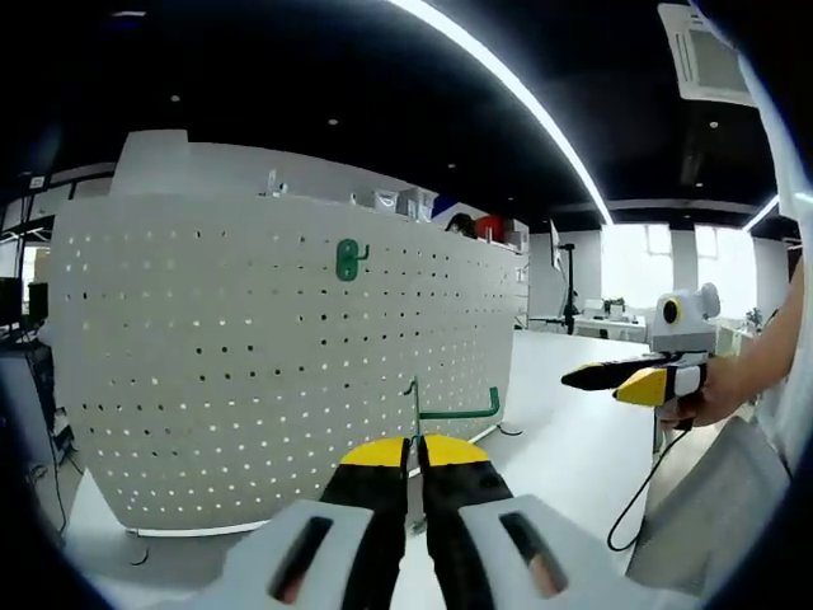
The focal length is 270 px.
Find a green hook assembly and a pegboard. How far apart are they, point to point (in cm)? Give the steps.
Green hook assembly: pixel (348, 257), depth ≈ 27.8 cm
Pegboard: pixel (224, 369), depth ≈ 20.0 cm
Difference in the image plane ≈ 15.3 cm
Depth difference = 27.8 - 20.0 = 7.8 cm
Distance = sqrt(difference in the image plane^2 + depth difference^2) = sqrt(15.3^2 + 7.8^2) = 17.2 cm
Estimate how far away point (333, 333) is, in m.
0.274
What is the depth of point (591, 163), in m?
2.644
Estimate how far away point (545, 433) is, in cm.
47.3
